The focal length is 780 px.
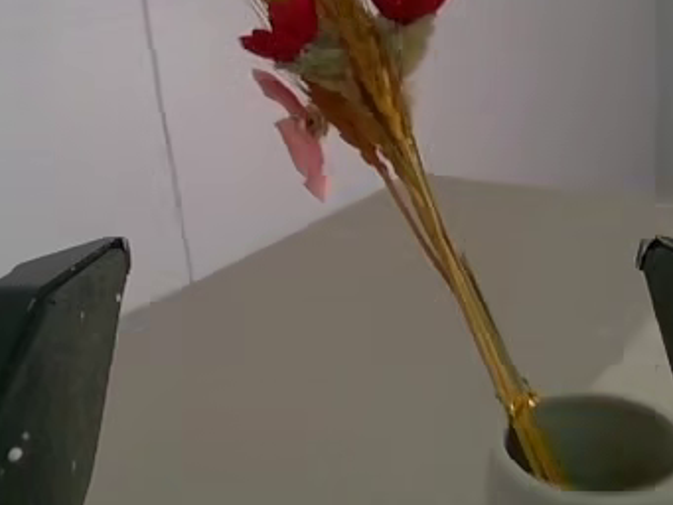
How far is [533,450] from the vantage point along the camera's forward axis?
0.732ft

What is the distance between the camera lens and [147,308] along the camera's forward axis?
0.730 metres

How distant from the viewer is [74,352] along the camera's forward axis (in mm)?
82

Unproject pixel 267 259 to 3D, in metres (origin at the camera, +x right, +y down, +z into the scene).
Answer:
(-0.073, 0.006, 0.817)

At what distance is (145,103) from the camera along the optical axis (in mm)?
698

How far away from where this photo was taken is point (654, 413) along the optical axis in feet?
0.742

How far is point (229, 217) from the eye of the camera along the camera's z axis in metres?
0.804

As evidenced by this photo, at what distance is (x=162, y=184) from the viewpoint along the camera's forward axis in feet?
2.392

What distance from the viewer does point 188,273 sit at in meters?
0.770

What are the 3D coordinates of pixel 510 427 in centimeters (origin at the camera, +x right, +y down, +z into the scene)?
(5.0, 5.0, 22.9)

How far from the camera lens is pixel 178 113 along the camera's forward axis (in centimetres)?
73.1

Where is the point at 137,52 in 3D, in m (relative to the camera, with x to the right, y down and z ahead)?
(-0.179, -0.180, 0.683)
